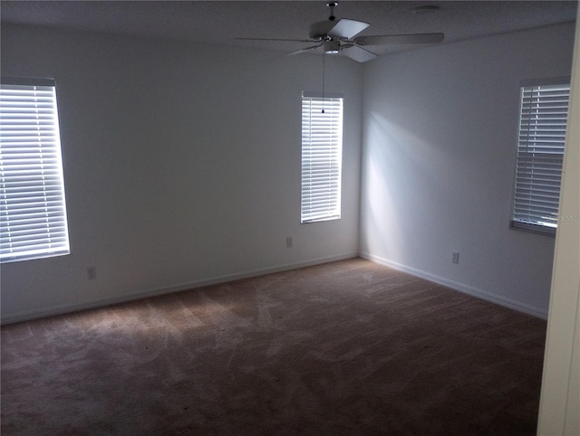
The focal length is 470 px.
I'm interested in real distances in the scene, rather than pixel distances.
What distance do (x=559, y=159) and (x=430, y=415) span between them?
2.48 meters

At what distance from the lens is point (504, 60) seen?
4238 millimetres

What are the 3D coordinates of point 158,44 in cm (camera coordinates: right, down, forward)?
(-124, -163, 441)

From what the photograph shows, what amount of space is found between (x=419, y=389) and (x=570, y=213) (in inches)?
109

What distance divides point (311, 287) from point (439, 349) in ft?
5.59

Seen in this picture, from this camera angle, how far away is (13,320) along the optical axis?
4.10 metres

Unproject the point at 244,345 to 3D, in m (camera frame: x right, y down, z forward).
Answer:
(-0.36, 1.00, 3.67)

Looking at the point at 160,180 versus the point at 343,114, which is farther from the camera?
the point at 343,114

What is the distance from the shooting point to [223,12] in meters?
3.38

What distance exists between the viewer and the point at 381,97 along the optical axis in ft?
18.2

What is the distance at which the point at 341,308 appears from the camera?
444 cm

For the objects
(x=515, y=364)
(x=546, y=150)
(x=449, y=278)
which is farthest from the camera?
(x=449, y=278)

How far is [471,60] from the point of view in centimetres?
450

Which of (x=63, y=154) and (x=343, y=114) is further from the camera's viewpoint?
(x=343, y=114)

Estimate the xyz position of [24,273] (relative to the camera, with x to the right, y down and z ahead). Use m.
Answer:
(-2.33, 0.49, 4.11)

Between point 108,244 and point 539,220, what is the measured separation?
3970mm

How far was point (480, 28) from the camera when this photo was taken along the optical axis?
3.99 metres

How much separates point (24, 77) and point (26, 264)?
62.8 inches

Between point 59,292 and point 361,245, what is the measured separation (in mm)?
3587

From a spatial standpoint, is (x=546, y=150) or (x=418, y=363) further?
(x=546, y=150)

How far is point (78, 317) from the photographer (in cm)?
423

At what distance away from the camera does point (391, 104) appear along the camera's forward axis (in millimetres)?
5426

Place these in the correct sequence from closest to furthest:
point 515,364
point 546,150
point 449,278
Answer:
point 515,364 → point 546,150 → point 449,278
